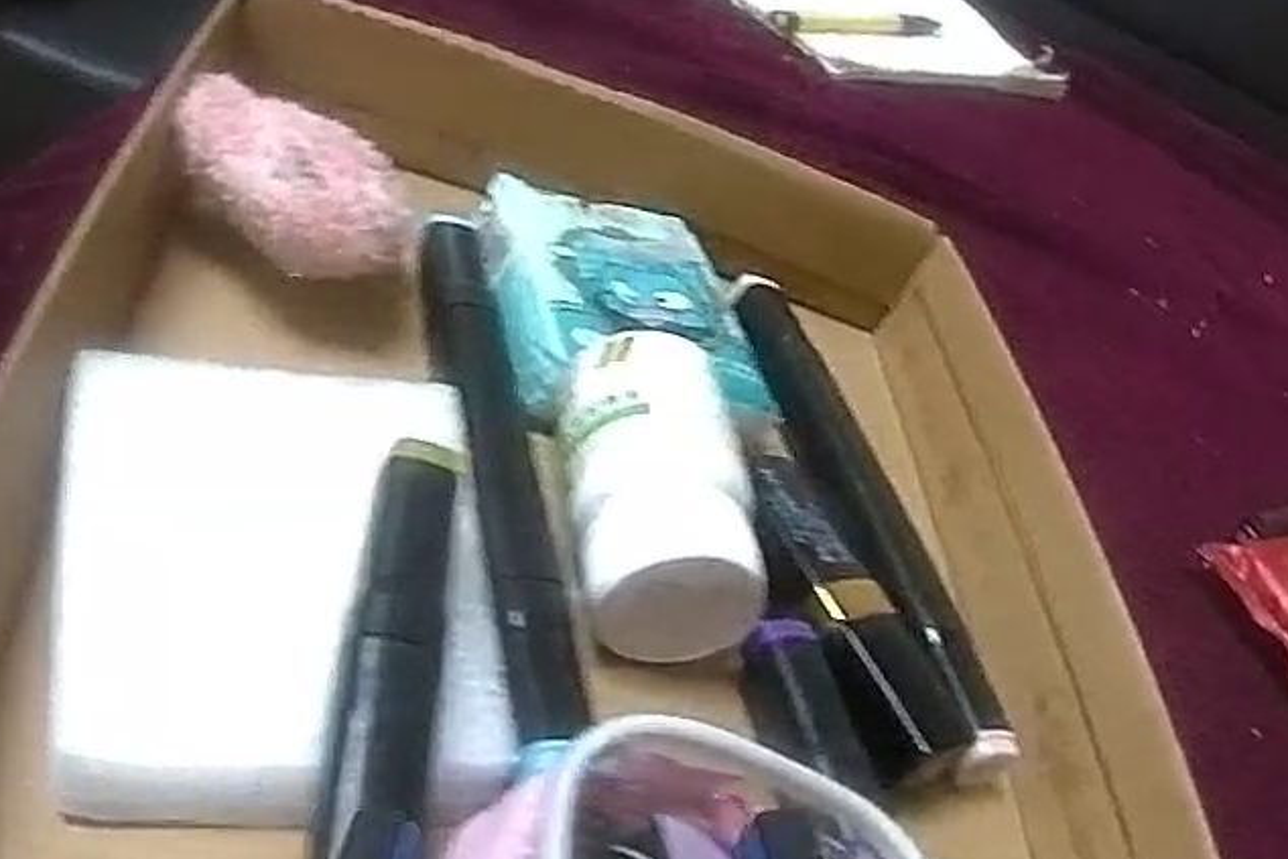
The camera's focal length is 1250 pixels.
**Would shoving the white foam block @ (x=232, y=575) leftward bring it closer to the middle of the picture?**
no

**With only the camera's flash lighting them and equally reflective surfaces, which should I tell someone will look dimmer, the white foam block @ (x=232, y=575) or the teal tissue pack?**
the teal tissue pack

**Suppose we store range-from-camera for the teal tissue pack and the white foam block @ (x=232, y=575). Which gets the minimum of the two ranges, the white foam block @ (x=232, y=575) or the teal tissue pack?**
the white foam block

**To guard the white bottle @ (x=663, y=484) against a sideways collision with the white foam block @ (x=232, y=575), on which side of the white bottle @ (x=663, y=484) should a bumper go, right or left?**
left

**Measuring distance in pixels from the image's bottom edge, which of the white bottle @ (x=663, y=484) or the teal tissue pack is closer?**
the white bottle

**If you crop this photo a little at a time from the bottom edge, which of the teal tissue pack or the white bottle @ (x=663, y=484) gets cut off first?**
the white bottle

